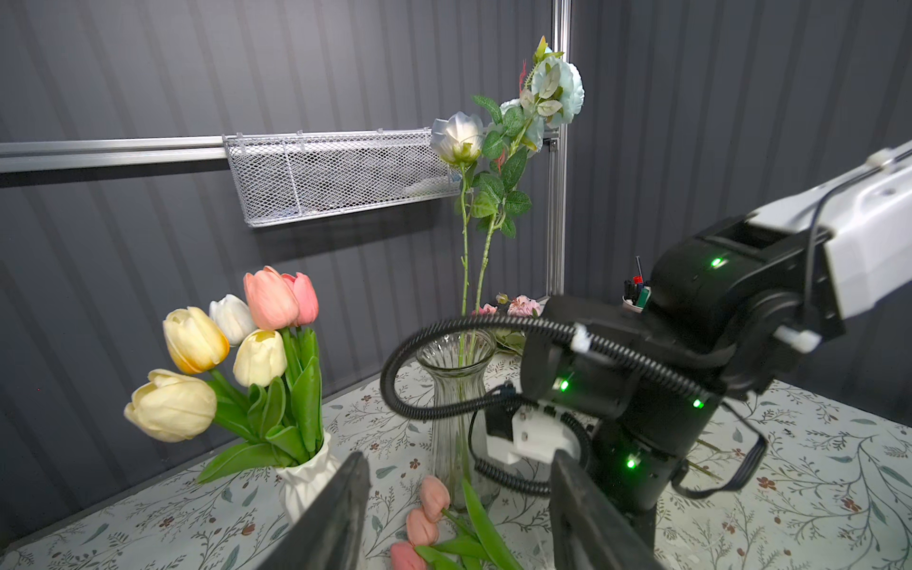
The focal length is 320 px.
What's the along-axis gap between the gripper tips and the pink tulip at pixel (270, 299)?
14.4 cm.
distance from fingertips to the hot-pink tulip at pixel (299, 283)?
22.6 cm.
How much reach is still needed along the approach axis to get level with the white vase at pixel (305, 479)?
12.3 cm.
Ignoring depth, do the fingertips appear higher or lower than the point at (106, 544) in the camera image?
Higher.
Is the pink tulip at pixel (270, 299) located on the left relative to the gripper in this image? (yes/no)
Yes.
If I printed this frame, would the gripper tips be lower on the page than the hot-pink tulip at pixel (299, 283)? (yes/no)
Yes.
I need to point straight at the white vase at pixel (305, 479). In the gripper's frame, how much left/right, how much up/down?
13.8 cm to the left and 19.4 cm down.
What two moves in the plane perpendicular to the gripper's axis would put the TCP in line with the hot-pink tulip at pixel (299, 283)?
13.2 cm to the left and 3.3 cm down.
